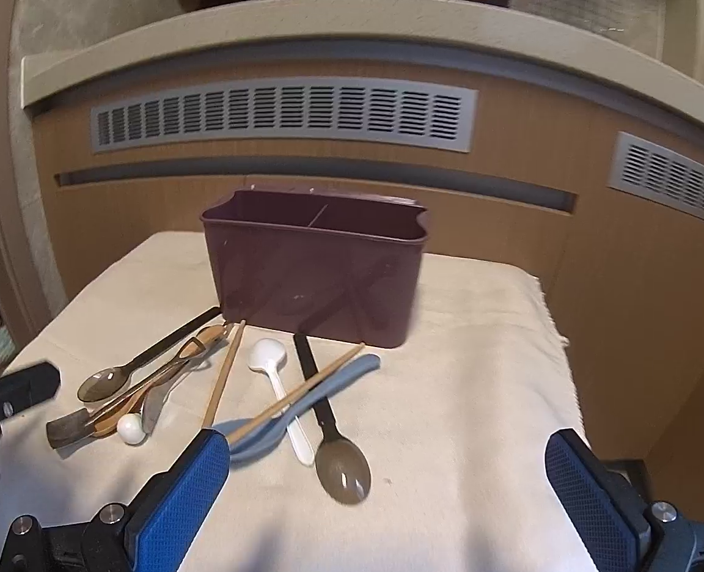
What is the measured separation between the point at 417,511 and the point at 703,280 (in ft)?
1.92

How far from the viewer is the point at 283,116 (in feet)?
1.45

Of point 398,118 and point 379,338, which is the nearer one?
point 379,338

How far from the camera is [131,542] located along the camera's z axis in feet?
0.18

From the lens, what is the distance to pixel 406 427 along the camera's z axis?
244 millimetres

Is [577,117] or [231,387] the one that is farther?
[577,117]

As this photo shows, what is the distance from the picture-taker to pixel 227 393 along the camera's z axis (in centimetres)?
26.6

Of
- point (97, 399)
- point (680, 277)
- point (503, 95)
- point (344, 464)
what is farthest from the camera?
point (680, 277)

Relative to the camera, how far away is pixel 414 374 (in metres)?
0.29

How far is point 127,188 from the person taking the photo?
52.7 cm

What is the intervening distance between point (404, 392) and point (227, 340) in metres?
0.16

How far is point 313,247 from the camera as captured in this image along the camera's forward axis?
280 mm

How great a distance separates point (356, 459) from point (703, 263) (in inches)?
23.33

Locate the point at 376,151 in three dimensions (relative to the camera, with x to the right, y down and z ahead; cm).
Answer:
(2.8, -16.6, 44.5)

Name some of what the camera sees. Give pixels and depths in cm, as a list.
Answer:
- blue-grey spoon (298, 408): 24.9 cm
- white plastic spoon (274, 371): 28.3 cm

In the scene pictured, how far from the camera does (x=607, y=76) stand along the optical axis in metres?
0.31

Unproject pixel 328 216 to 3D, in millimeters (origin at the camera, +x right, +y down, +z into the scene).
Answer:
(-22, -64, 346)

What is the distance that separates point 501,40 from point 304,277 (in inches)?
13.16
